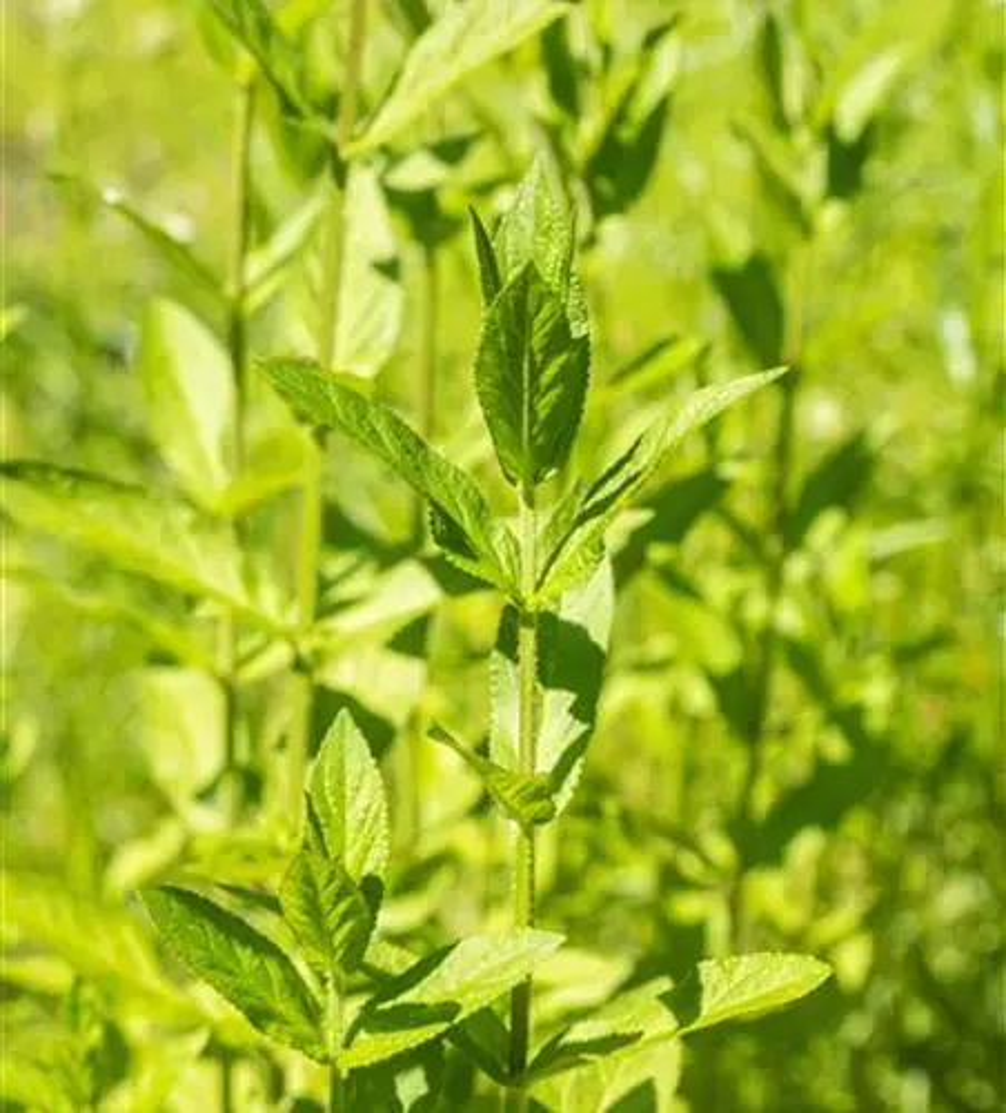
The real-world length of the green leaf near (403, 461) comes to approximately 7.6 centimeters.
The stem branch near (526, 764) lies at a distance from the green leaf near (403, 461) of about 8.8 centimeters.
